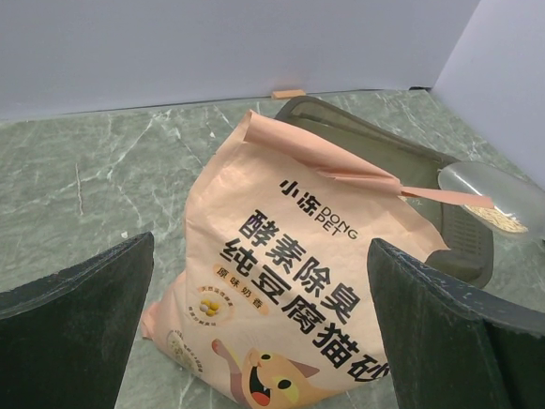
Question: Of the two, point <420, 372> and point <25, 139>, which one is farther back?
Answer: point <25, 139>

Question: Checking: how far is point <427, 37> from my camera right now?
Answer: about 84.4 cm

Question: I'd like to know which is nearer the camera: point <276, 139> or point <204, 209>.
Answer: point <276, 139>

